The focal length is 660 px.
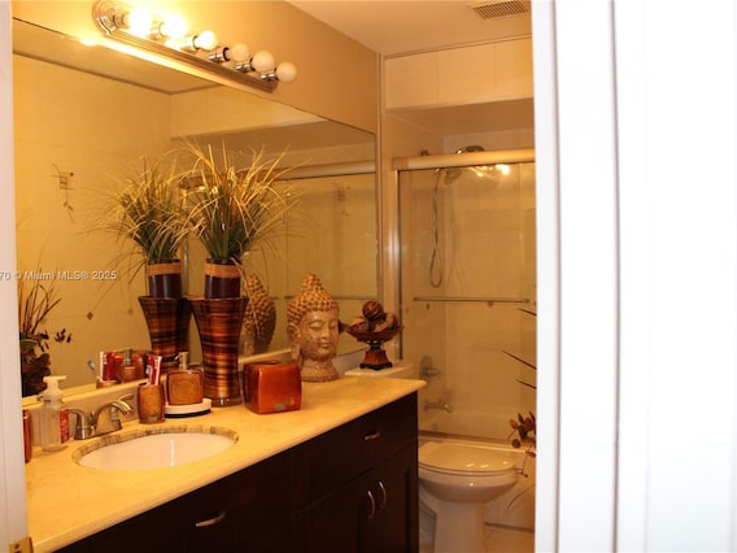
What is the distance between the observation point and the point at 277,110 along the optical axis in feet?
8.54

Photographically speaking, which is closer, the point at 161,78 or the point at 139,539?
the point at 139,539

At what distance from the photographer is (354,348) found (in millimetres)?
3129

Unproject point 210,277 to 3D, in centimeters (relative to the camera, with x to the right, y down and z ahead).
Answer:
(-48, 0, 199)

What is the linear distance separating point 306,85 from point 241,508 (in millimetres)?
1862

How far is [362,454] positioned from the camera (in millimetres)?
2115

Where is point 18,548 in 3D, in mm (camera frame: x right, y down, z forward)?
(-410, 319, 773)

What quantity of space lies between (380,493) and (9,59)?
6.00 ft

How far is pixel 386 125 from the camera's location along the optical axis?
11.4 feet

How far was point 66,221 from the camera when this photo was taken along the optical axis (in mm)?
1757

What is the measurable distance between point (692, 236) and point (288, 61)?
8.24ft

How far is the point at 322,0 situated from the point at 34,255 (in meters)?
1.61

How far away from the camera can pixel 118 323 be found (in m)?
1.91

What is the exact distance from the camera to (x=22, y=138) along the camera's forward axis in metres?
1.65

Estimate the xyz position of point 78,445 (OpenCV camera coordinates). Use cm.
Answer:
(-72, 42, 163)

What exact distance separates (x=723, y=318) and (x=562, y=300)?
94 millimetres

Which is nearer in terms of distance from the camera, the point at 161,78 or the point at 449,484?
the point at 161,78

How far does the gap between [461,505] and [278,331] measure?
1154 mm

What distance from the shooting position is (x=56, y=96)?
1738 millimetres

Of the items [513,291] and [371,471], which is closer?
[371,471]

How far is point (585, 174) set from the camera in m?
0.42

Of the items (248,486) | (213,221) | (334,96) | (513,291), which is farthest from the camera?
(513,291)

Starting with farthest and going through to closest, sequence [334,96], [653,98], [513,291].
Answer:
[513,291] > [334,96] > [653,98]
